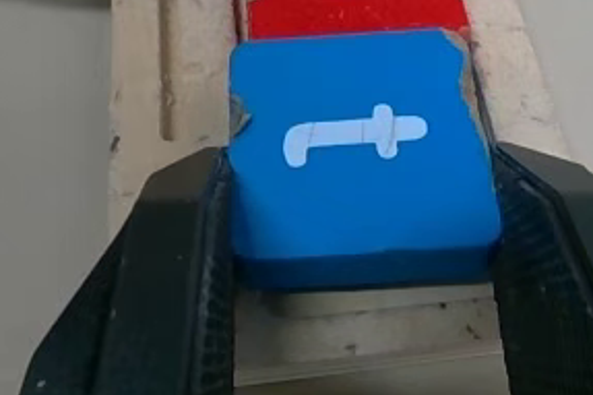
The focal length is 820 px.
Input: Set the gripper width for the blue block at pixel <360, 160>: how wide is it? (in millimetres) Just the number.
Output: 28
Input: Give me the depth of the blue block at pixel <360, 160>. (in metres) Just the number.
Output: 0.091
